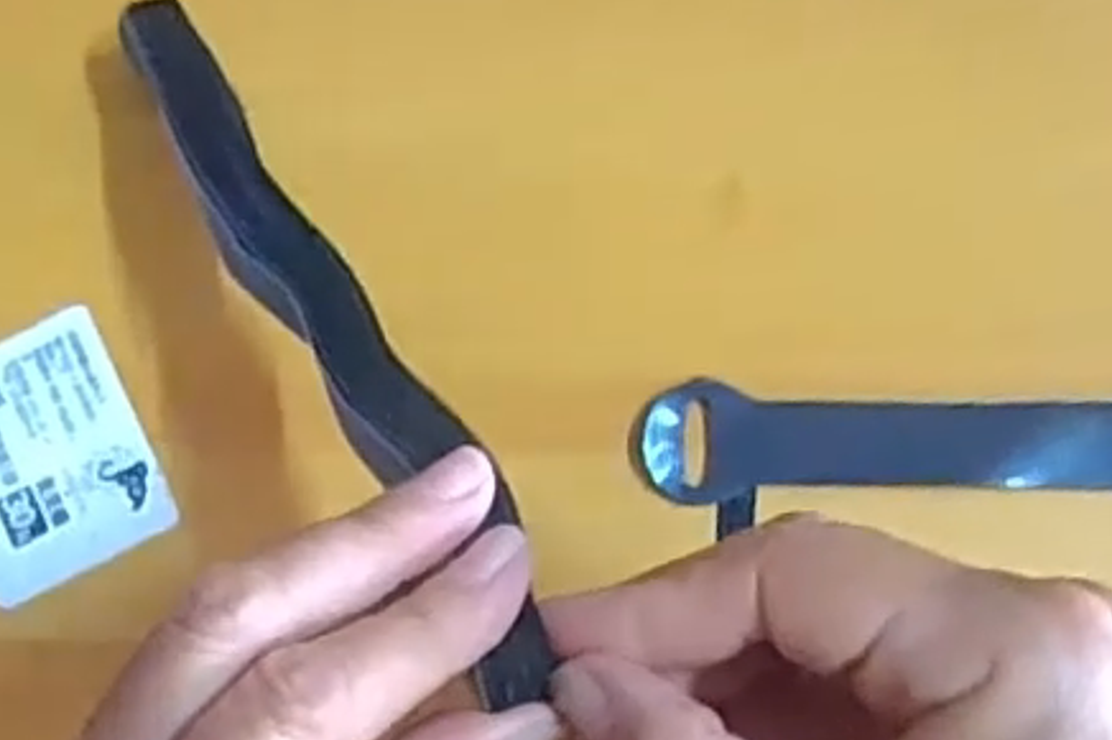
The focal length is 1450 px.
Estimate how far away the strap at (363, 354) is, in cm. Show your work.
Endpoints: (144, 1), (550, 693)
Real size: about 15.7 cm
Size in pixels = sqrt((550 - 144)^2 + (693 - 1)^2) = 802 px
Distance = focal length * real size / size in pixels = 1450 * 15.7 / 802 = 28.4 cm
